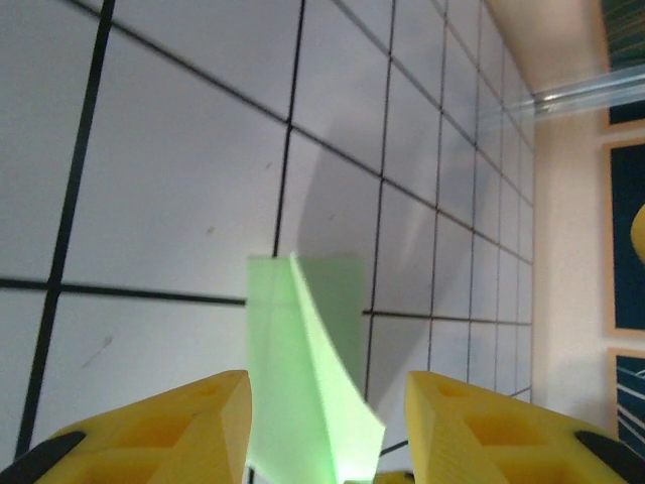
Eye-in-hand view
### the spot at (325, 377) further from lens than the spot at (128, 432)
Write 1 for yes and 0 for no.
1

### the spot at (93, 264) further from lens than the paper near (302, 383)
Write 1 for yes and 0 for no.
0

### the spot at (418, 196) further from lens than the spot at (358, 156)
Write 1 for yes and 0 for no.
1

